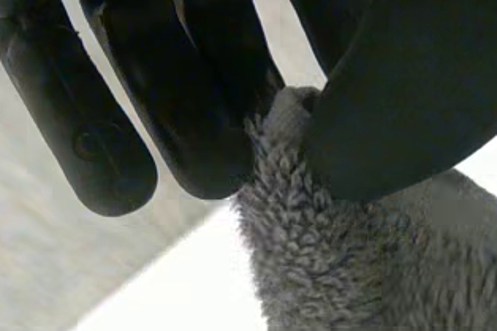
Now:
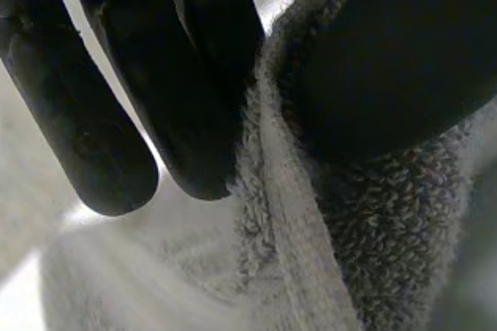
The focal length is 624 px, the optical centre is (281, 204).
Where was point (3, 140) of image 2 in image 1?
out of view
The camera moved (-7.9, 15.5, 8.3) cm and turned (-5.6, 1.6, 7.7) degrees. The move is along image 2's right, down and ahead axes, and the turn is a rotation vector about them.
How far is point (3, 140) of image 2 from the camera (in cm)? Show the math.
Same point in image 1: out of view, so can't triangulate
Depth by eye: about 58.7 cm
